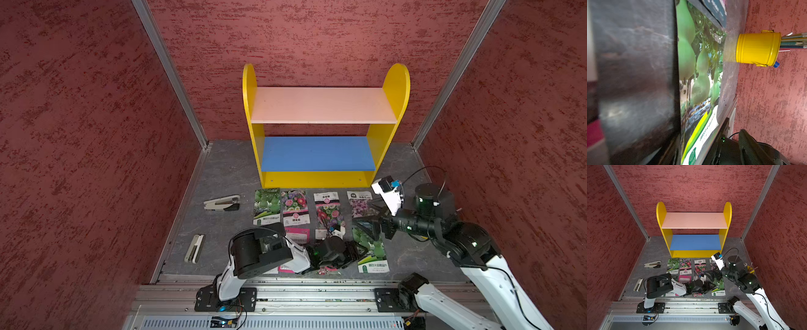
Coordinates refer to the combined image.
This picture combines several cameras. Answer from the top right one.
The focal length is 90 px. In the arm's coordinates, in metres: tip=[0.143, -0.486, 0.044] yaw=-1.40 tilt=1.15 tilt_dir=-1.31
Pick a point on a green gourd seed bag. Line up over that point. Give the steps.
Green gourd seed bag: at (693, 71)
Where the gripper would land: (688, 125)
Offset right in the picture ~ 0.017 m
Offset up in the picture ~ 0.055 m
Picture right, in the arm's axes = (cos(yaw), sin(yaw)) = (cos(-1.40), sin(-1.40)) = (0.170, -0.985)
Picture up, in the arm's axes = (-sin(yaw), cos(yaw)) = (0.985, 0.170)
Move = offset right * picture right + offset up * picture up = 0.017 * (0.170, -0.985) + 0.055 * (0.985, 0.170) = (0.057, -0.007) m
New position = tip + move = (0.143, -0.486) + (0.057, -0.007) = (0.200, -0.493) m
Distance to move = sqrt(0.057**2 + (-0.007)**2) = 0.057 m
Already lined up (within 0.02 m)? 0.057 >= 0.02, so no
